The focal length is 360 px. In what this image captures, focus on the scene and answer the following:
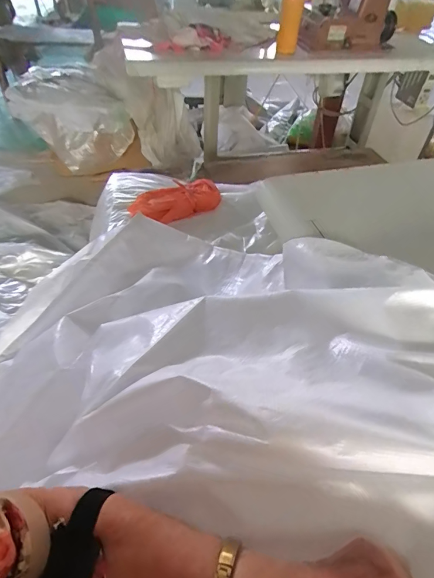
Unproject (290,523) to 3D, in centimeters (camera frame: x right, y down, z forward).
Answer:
(5.8, 18.5, 28.5)

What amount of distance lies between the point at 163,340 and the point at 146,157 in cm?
159.6

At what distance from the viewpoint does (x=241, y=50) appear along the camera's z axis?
1.169m

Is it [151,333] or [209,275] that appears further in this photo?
[209,275]

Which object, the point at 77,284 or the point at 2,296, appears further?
the point at 2,296

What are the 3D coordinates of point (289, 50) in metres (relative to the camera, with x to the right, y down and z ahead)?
(0.236, -0.779, 1.176)

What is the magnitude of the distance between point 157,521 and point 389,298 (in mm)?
302

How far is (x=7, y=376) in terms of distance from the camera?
0.634 meters

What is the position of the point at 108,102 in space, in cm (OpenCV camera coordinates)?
(-44.9, -77.2, 149.7)

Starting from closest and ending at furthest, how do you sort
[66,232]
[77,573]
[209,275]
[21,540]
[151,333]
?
[21,540] < [77,573] < [151,333] < [209,275] < [66,232]

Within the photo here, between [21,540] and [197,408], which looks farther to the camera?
[197,408]

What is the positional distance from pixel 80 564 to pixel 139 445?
10.0 centimetres

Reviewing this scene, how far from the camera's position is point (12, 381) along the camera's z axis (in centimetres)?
61.5

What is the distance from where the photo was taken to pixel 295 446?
0.886 feet

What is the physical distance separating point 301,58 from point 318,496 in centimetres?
138.3

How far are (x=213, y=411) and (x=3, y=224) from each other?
1.503m

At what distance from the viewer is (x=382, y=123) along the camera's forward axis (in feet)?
5.176

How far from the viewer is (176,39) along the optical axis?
105.4 cm

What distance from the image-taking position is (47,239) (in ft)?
4.942

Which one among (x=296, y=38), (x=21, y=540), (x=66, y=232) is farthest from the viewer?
(x=66, y=232)

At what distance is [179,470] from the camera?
0.307 m

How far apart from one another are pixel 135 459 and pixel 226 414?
0.116 metres

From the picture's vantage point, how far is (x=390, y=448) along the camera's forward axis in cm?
26.6
